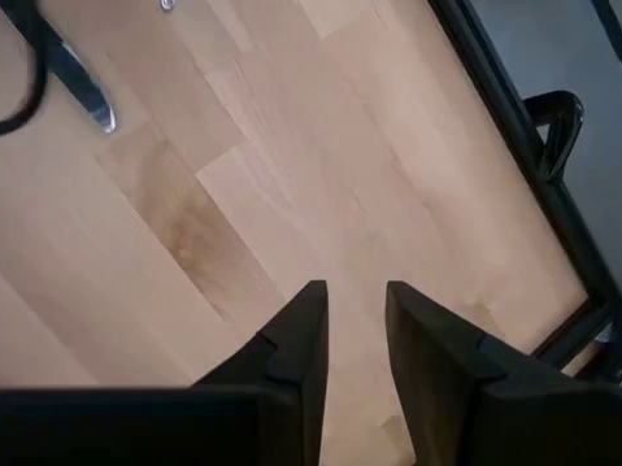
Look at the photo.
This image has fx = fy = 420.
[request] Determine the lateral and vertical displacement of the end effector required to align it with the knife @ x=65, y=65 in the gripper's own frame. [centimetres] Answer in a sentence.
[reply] In the gripper's frame, pointing the fingers straight at the knife @ x=65, y=65 calls for a shift of 17.8 centimetres left and 6.3 centimetres up.
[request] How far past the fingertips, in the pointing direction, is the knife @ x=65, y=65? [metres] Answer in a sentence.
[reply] Only counting the approach direction, the knife @ x=65, y=65 is forward of the fingertip plane by 0.206 metres.
